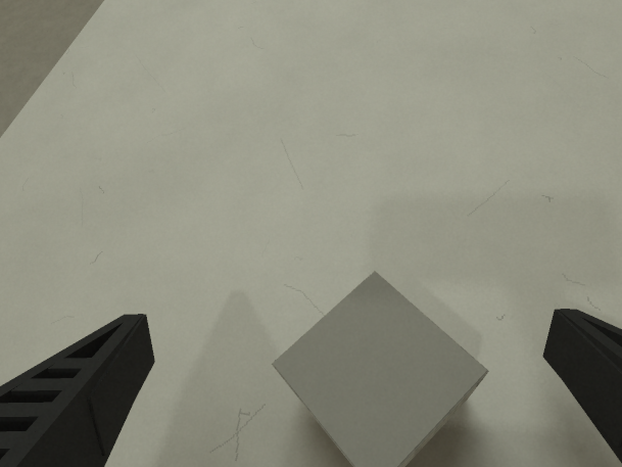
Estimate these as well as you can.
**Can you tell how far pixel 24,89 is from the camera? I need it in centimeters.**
Looks like 168.8 cm.

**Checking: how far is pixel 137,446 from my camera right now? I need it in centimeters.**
Roughly 12.8 cm.

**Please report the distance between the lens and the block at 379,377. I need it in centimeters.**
Roughly 9.2 cm.

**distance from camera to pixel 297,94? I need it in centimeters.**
20.2 cm, roughly.

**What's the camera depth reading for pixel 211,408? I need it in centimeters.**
Its depth is about 13.0 cm.

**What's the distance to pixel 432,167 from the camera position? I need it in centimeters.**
I'd say 16.4 cm.

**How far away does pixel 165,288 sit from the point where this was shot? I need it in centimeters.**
Close to 15.7 cm.

